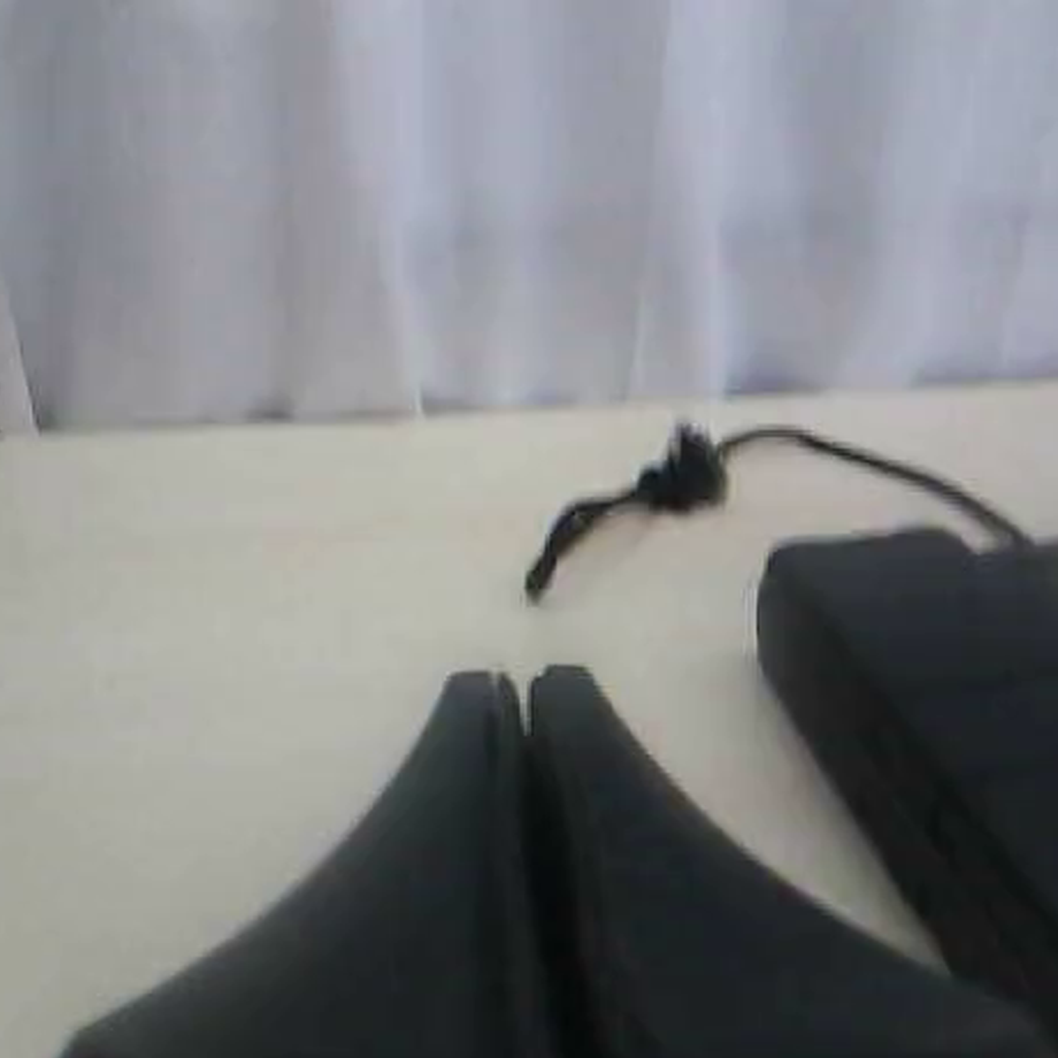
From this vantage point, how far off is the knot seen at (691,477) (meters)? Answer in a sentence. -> It's roughly 0.593 metres from the lens.
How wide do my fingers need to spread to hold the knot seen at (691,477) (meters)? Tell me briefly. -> Approximately 0.035 metres.
